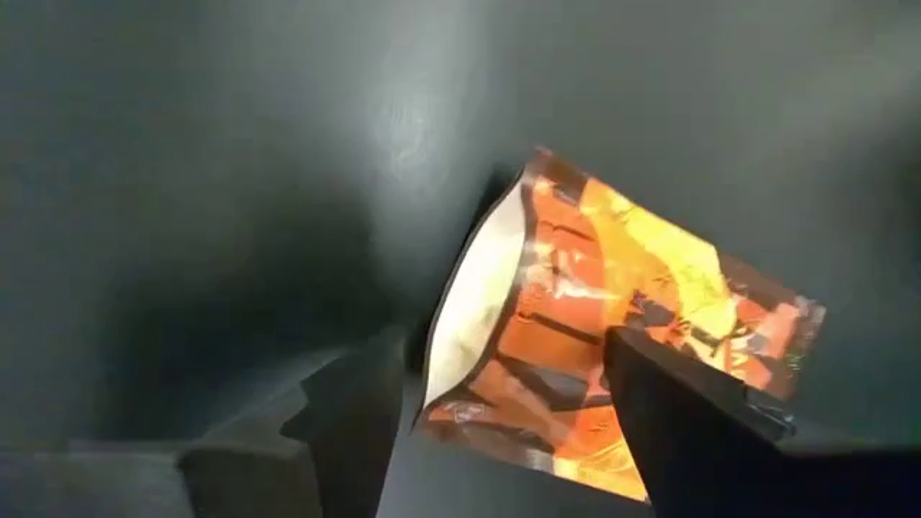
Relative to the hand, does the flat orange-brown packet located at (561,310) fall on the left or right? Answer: right
